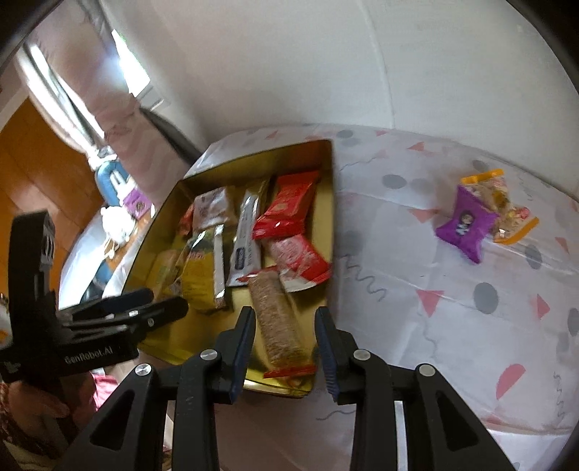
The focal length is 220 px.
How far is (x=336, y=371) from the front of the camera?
6.7 centimetres

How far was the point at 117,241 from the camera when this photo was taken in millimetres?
863

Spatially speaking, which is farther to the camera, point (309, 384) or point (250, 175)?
point (250, 175)

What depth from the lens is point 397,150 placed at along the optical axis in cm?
26.8

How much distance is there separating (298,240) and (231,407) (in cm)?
17.9

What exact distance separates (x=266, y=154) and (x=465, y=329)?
0.31 meters

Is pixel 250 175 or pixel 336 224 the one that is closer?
pixel 336 224

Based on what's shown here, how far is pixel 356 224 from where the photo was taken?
0.23 metres

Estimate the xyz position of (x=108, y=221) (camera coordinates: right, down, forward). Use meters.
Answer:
(-0.834, -0.136, 0.797)

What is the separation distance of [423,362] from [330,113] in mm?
406

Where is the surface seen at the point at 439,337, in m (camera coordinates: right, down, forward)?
(0.127, 0.071, 0.139)

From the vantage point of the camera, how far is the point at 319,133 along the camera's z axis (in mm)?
359

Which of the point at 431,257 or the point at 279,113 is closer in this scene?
the point at 431,257

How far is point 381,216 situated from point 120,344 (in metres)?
0.25

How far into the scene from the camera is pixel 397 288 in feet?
0.58

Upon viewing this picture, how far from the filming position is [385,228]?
21.2 centimetres

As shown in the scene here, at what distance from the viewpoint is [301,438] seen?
132mm
